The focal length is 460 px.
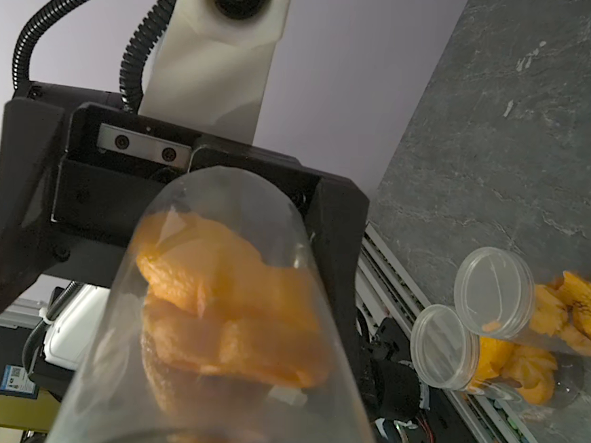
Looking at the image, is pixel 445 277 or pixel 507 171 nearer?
pixel 507 171

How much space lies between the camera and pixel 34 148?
126mm

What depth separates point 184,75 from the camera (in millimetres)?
141

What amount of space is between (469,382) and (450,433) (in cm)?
15.9

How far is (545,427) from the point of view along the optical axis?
464 millimetres

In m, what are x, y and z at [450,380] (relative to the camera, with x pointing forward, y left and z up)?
(0.403, -0.118, -0.118)

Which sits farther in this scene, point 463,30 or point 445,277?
point 463,30

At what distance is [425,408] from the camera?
57.7 cm

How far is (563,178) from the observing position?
1.628ft

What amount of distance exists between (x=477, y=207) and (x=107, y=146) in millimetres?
507

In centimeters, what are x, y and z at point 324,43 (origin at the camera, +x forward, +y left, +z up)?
(66.2, -3.6, 23.7)

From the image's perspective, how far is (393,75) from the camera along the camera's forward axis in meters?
0.704

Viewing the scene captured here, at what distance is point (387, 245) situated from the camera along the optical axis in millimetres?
721

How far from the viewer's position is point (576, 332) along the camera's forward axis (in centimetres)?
41.5

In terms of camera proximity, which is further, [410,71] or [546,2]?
[410,71]

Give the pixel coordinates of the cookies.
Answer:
[224,302]

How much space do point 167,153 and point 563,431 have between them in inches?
17.16

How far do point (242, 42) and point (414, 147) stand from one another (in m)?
0.605
